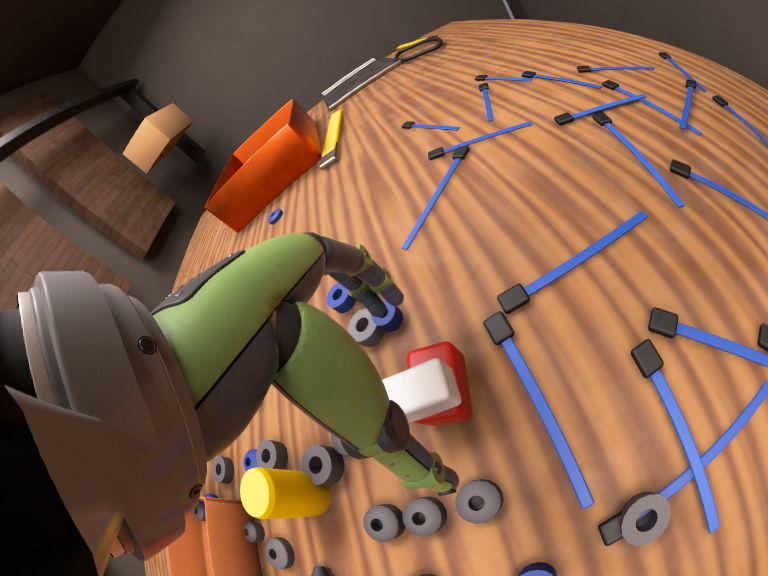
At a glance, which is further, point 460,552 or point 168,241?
point 168,241

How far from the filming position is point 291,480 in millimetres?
212

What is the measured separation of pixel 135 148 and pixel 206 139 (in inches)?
36.68

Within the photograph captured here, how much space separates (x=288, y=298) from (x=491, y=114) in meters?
0.464

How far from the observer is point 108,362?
0.028 metres

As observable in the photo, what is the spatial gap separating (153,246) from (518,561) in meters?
1.978

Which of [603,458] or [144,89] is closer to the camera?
[603,458]

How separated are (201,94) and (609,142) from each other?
259.7 cm

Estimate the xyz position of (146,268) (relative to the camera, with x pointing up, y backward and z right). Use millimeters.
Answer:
(109, -1247, -1329)

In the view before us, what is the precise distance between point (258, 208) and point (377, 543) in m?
0.762

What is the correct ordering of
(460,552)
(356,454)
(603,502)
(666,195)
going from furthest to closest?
(666,195), (460,552), (603,502), (356,454)

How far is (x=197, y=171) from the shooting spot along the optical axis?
6.825ft

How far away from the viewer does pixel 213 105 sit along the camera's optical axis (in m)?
1.736

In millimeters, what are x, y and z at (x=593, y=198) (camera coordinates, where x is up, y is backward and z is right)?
(92, -236, 216)

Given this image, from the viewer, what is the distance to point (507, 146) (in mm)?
340

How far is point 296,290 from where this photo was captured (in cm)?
9.0

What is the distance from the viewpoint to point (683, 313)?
14.2 cm

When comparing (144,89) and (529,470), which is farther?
(144,89)

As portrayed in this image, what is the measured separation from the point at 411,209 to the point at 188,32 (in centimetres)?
250.8

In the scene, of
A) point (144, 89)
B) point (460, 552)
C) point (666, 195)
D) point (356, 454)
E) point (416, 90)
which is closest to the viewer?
point (356, 454)

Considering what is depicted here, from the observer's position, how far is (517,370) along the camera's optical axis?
0.677 ft

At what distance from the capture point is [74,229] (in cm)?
85.2

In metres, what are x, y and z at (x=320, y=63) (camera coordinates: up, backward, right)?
(1.753, -1.764, -0.496)
